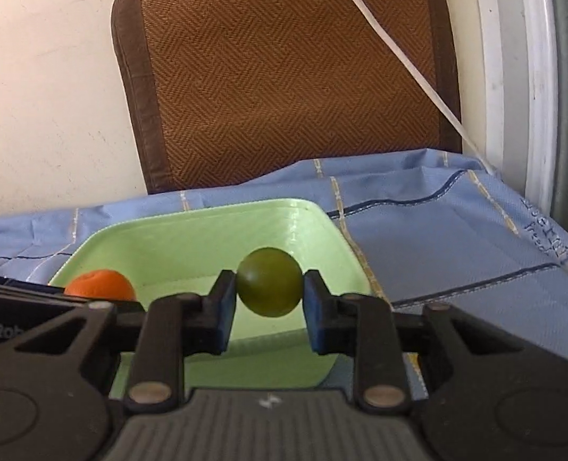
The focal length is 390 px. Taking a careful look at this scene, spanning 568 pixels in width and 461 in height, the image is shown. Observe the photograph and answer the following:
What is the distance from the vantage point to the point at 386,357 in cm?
7.3

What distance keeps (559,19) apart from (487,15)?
0.116m

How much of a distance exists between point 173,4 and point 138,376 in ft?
1.332

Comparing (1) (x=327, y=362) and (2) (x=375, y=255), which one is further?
(2) (x=375, y=255)

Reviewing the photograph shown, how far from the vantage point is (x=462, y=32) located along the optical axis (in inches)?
16.20

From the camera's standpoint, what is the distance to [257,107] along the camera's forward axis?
16.56 inches

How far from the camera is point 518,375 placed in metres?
0.060

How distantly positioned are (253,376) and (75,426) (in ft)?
0.419

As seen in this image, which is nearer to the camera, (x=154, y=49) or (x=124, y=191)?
(x=154, y=49)

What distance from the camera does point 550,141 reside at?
34.0 cm

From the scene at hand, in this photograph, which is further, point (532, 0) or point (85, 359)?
point (532, 0)

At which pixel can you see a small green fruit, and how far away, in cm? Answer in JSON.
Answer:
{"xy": [269, 281], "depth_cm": 14.1}

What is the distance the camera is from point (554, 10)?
28.5 centimetres

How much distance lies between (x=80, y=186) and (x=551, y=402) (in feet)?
1.722

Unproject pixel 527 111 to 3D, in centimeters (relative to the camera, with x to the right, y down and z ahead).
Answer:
(29.7, -13.4, 40.0)

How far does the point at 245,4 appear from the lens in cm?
36.7

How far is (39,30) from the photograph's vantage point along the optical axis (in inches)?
14.93

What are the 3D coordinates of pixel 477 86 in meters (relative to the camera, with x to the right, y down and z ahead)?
(0.248, -0.176, 0.438)
